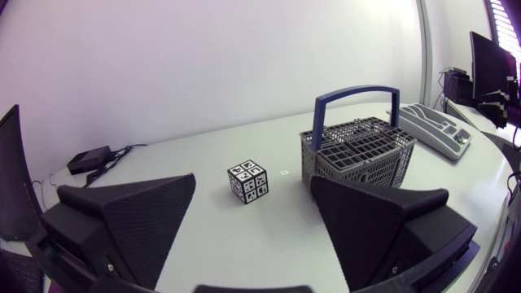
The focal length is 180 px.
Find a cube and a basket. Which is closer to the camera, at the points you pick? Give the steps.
Cube: at (247, 174), depth ~ 36.1 cm
Basket: at (356, 150), depth ~ 27.4 cm
Comparison: 27.4 < 36.1
Closer to the camera: basket
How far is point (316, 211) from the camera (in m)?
0.316
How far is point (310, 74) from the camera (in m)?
0.772
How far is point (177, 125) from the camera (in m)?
0.735
